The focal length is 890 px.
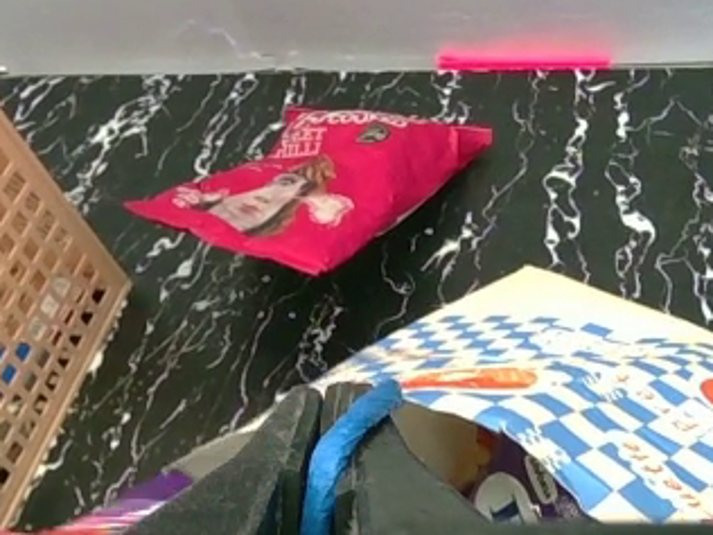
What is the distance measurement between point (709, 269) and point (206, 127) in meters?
0.490

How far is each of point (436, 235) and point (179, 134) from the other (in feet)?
1.037

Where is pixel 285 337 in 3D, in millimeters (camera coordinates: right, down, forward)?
(-53, 53, 670)

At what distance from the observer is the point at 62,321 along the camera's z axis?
682 millimetres

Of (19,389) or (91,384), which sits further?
(91,384)

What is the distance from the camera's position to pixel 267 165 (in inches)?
27.39

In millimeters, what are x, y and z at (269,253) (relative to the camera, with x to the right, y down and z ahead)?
(-56, -9, 577)

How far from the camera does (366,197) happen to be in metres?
0.618

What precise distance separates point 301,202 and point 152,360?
187mm

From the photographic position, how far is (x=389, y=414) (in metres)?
0.126

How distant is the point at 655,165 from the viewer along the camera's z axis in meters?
0.675

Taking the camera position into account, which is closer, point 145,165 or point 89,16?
point 145,165

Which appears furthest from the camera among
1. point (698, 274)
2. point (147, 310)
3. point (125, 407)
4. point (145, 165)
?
point (145, 165)

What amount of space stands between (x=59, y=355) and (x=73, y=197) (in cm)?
22.9

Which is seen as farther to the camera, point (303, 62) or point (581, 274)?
point (303, 62)

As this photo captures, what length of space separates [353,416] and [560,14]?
711 millimetres

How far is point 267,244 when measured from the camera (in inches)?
22.99

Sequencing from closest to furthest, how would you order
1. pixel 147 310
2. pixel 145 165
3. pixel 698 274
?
pixel 698 274 < pixel 147 310 < pixel 145 165

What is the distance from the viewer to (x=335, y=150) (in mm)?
674

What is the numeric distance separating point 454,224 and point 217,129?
285mm

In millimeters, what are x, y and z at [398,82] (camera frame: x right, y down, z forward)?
(39, -172, 832)

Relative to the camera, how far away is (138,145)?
885 millimetres

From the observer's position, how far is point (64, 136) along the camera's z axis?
930mm
